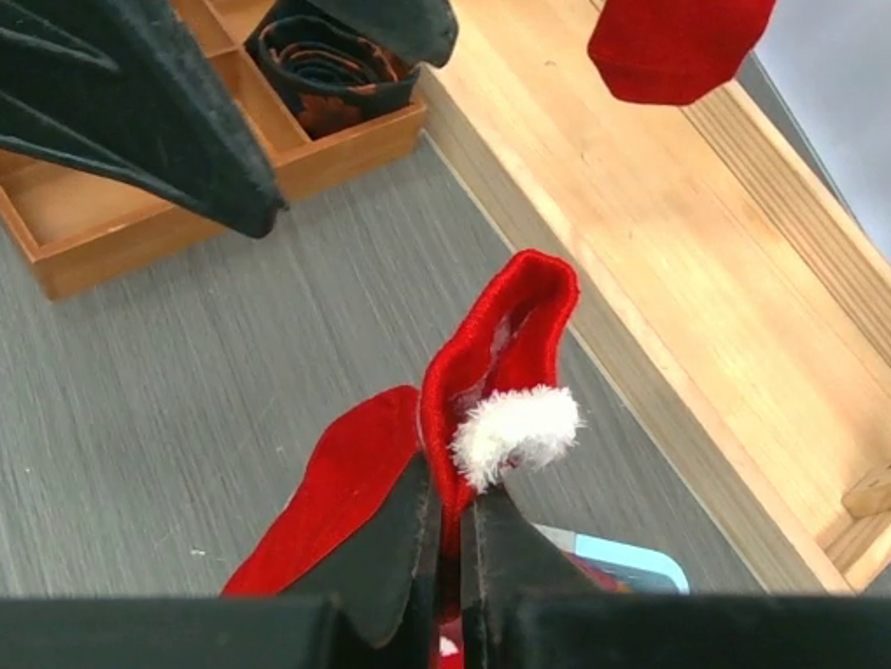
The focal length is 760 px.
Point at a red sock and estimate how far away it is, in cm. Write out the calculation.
Pixel: (687, 13)
Endpoints: (596, 26), (765, 26)
Apparent size = 765 − 596 = 169 px
Physical size ≈ 7.9 cm
Distance = focal length × physical size / apparent size = 760 × 7.9 / 169 = 35.5 cm
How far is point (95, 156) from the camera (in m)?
0.144
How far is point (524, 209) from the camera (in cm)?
50.7
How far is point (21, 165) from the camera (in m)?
0.449
